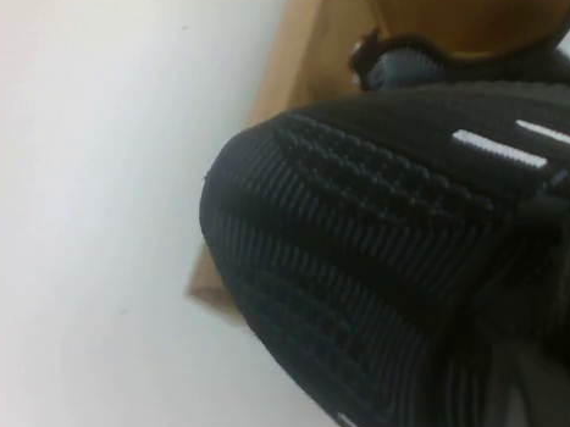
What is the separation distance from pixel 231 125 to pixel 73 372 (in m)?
0.200

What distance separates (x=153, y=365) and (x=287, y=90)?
20.5 cm

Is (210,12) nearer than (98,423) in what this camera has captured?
No

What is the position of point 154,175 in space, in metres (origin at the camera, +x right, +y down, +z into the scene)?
(-0.094, -0.028, 0.527)

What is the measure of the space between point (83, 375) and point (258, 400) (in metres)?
0.129

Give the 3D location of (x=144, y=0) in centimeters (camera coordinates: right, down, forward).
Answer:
(-11.5, -17.4, 60.9)

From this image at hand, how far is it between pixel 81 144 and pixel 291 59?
264 millimetres

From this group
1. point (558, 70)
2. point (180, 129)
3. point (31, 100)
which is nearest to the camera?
point (558, 70)

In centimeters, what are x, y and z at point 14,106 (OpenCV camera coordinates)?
(-22.7, -8.9, 61.8)

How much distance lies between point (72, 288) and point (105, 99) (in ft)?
0.519

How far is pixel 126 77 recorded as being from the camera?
581 mm

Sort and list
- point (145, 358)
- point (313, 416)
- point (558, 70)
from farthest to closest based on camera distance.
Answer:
point (145, 358) > point (313, 416) > point (558, 70)

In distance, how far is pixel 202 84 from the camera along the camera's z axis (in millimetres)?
546

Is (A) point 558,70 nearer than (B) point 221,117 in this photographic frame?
Yes

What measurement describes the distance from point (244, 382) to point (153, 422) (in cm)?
6.4

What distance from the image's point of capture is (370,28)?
403 mm

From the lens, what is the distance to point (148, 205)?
0.516 m

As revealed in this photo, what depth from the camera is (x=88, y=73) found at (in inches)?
23.59

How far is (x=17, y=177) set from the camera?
581 mm

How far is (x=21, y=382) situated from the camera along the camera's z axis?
49.3cm

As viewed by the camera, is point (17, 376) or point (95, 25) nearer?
point (17, 376)

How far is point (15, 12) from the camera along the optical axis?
2.199 feet

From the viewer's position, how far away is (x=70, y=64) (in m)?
0.613
